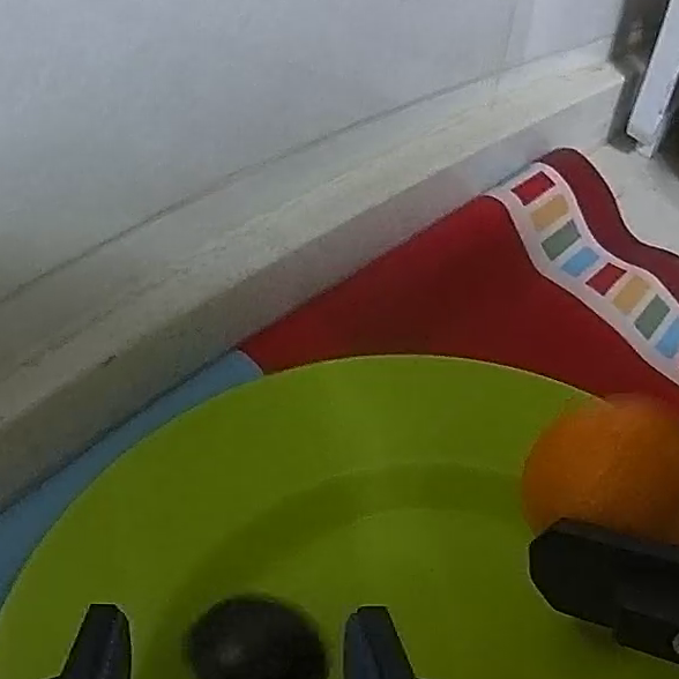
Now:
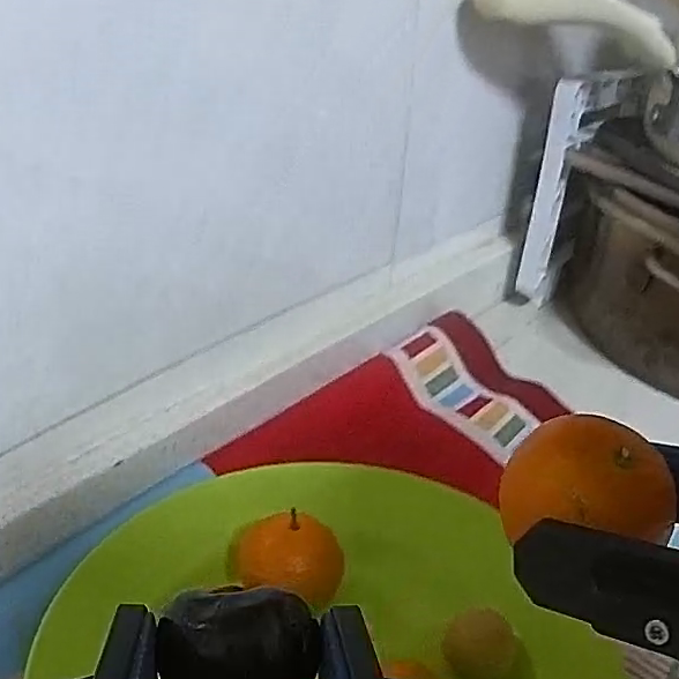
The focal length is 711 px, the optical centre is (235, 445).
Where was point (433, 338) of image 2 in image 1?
[550, 181]
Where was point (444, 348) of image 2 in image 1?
[563, 195]
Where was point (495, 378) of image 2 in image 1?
[624, 242]
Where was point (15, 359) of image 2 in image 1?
out of view
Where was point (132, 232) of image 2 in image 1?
out of view
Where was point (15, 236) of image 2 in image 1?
out of view
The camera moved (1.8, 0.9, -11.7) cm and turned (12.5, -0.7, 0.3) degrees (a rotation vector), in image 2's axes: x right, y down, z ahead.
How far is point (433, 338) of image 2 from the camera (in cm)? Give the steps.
In image 1: (550, 181)
Lens distortion: too large to triangulate
Depth ≈ 38.9 cm
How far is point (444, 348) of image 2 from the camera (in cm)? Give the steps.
In image 1: (563, 195)
Lens distortion: too large to triangulate
Depth ≈ 38.9 cm
